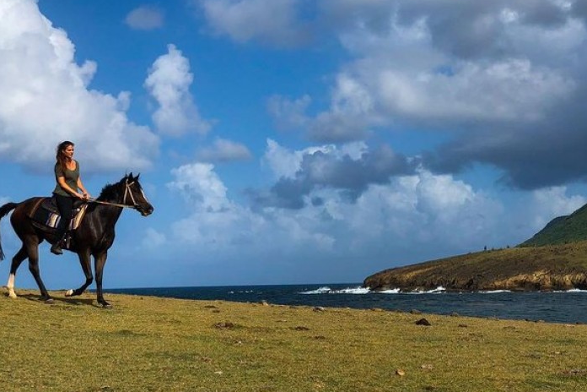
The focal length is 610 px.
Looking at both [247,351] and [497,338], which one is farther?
[497,338]

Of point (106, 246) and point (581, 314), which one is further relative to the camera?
point (581, 314)

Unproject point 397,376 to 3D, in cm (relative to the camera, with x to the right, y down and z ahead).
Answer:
(192, 333, 1131)

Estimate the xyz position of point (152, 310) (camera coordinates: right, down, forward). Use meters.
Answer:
(-4.88, 3.95, 21.17)

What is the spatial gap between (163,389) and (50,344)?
4.76 m

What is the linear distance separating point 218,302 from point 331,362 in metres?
17.4

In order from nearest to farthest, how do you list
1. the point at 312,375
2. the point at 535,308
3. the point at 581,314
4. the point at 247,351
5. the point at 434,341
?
the point at 312,375
the point at 247,351
the point at 434,341
the point at 581,314
the point at 535,308

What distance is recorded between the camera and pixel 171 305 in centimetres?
2475

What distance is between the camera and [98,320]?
56.7 feet

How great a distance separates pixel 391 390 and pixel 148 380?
161 inches

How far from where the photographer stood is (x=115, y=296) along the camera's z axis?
26.8m

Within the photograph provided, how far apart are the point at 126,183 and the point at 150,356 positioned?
327 inches

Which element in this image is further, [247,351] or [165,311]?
[165,311]

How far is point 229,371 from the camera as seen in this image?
1138 centimetres

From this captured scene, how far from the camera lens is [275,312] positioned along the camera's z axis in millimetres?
24686

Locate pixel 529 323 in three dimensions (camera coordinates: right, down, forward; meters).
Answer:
(9.73, 5.28, 25.28)

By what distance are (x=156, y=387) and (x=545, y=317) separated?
42.5 m

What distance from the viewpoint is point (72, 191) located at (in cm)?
1904

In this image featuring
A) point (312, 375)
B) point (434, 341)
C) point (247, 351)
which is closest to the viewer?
point (312, 375)

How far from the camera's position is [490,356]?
46.6ft

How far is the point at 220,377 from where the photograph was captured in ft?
35.5

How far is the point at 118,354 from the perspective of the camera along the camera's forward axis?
12600mm

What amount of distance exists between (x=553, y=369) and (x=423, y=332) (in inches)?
256
